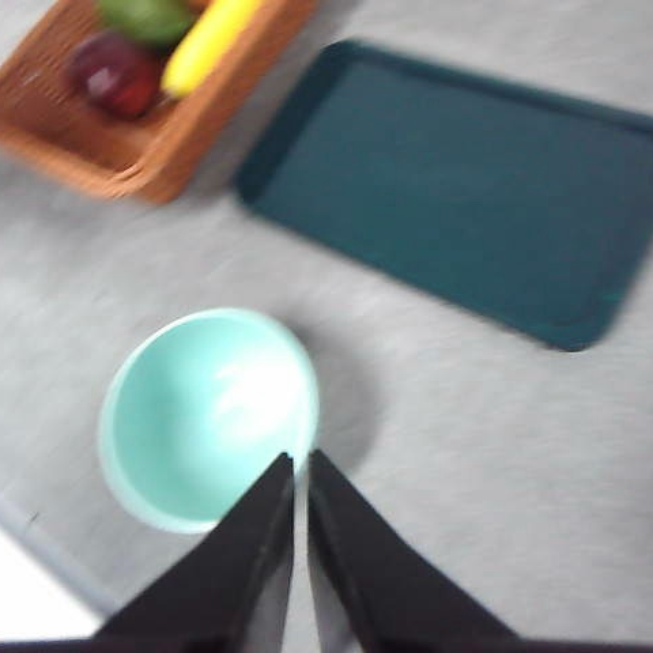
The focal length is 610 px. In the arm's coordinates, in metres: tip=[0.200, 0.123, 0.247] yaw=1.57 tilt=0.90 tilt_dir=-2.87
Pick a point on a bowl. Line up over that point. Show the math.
Bowl: pixel (215, 395)
Going straight down, the gripper lands at: (434, 580)
Error right in the image ≈ -0.126 m
Error up in the image ≈ 0.109 m
Image right, in the arm's axes = (cos(yaw), sin(yaw)) = (cos(1.57), sin(1.57)) = (0.001, 1.000)
Image up, in the arm's axes = (-sin(yaw), cos(yaw)) = (-1.000, 0.001)
Move = error right × image right + error up × image up = -0.126 × (0.001, 1.000) + 0.109 × (-1.000, 0.001) = (-0.109, -0.126) m
Goal = tip + move = (0.200, 0.123) + (-0.109, -0.126) = (0.091, -0.003) m
Distance to move = √((-0.109)² + (-0.126)²) = 0.167 m
Lined up before the move (within 0.02 m)? 0.167 ≥ 0.02, so no
